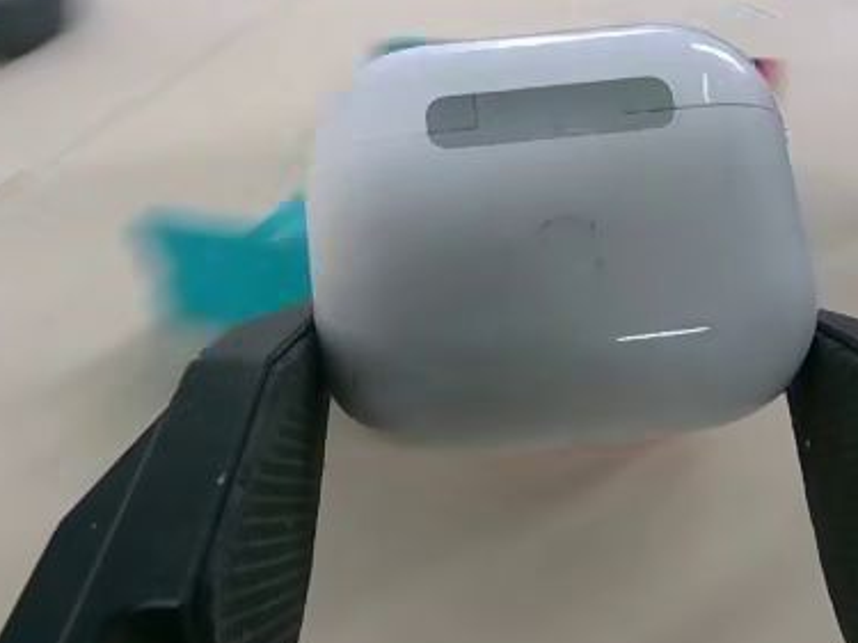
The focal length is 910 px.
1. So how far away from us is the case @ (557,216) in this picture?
~3.4 in
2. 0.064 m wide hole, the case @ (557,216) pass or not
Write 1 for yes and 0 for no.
1
